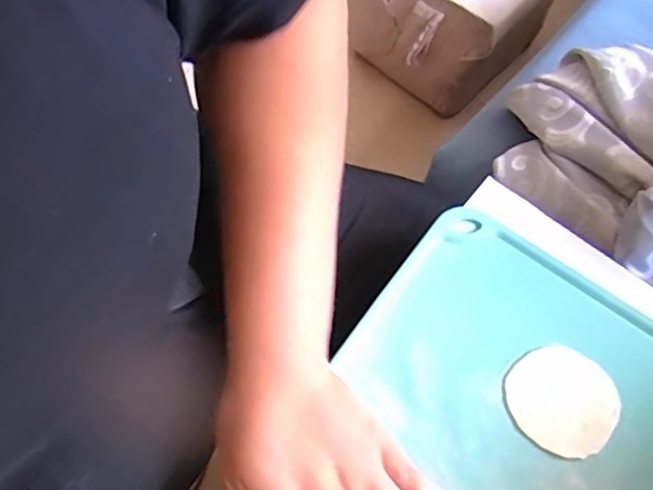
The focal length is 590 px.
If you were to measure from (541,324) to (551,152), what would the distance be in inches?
11.52

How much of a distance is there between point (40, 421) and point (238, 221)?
0.142m

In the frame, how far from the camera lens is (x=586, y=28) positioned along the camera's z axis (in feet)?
2.869

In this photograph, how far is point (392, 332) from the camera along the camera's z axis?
0.399 m

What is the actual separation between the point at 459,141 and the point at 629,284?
1.103 feet

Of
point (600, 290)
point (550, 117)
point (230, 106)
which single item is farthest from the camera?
point (550, 117)

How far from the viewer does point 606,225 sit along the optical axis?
0.599m

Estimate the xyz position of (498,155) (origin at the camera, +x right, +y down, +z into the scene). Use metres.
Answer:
(0.186, -0.098, 0.656)

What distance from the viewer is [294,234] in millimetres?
308

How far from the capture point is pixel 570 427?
0.382 meters

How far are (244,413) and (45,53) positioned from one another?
0.206 m

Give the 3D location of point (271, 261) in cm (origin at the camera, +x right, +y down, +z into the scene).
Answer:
(-2.9, 0.9, 30.4)

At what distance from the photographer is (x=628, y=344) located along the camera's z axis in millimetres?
415

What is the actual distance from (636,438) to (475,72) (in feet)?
2.809

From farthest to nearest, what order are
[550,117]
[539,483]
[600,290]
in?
1. [550,117]
2. [600,290]
3. [539,483]

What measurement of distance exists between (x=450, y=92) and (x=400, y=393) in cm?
88.7

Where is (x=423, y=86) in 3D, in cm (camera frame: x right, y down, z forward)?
(19.4, -31.9, 119.7)

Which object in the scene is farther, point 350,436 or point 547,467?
point 547,467

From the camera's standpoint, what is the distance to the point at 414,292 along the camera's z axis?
413 mm

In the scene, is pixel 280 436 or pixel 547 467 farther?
pixel 547 467

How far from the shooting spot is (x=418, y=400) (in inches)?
15.05

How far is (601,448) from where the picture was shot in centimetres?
37.9

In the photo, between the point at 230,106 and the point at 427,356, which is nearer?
the point at 230,106
